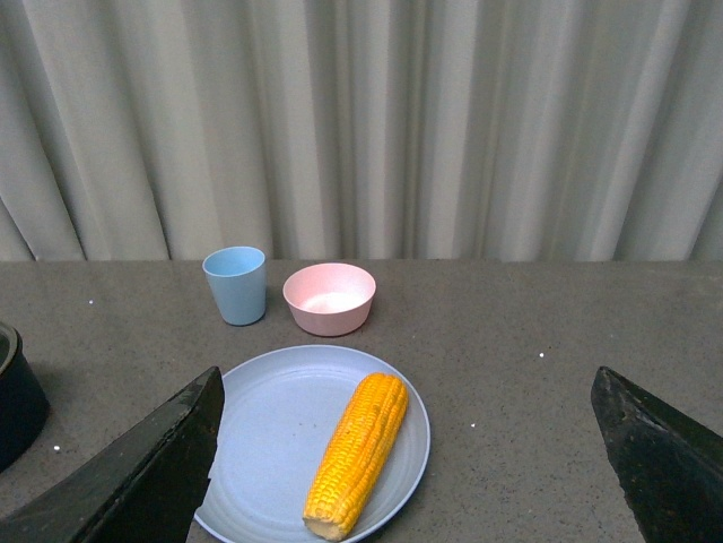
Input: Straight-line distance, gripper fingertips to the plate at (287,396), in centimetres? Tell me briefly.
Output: Around 38.8 cm to the plate at (287,396).
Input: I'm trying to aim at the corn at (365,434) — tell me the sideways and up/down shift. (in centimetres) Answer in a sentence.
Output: Move the gripper 0.6 cm to the left and 22.9 cm down.
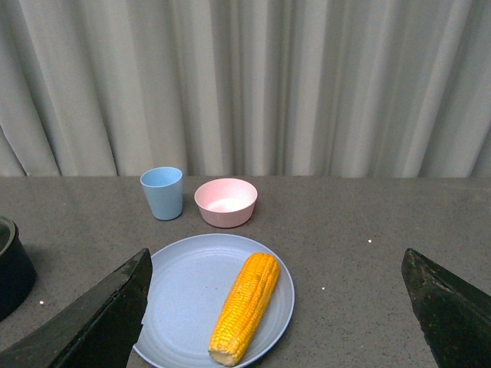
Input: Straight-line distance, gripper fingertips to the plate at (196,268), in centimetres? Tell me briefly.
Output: Around 38.7 cm to the plate at (196,268).
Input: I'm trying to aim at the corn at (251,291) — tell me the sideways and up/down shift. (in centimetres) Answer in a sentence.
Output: Move the gripper 0.2 cm to the left and 22.9 cm down.
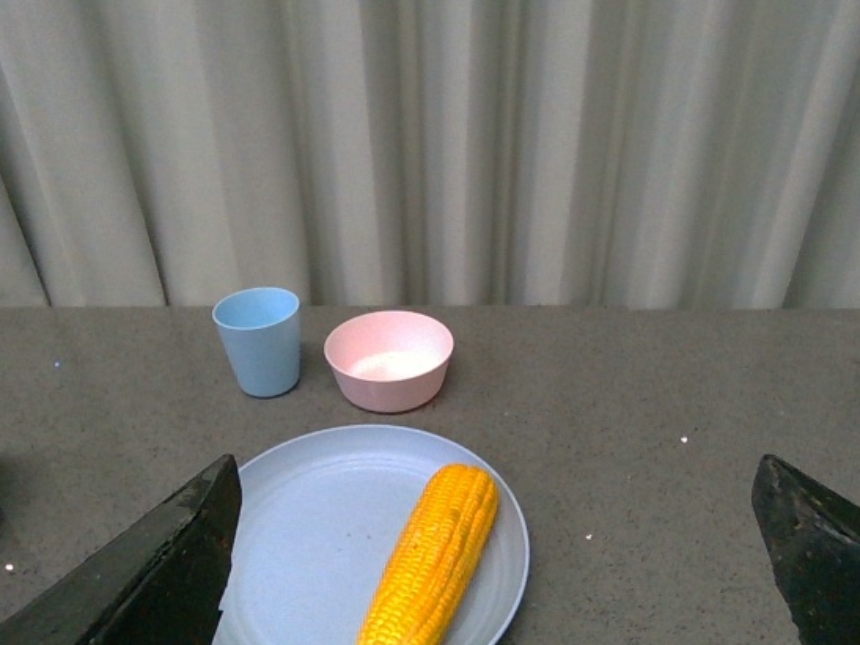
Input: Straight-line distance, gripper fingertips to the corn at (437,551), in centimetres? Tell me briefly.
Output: Around 28.9 cm to the corn at (437,551).
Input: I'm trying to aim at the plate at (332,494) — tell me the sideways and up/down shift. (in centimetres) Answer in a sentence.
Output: Move the gripper 8.4 cm to the left and 27.0 cm down.
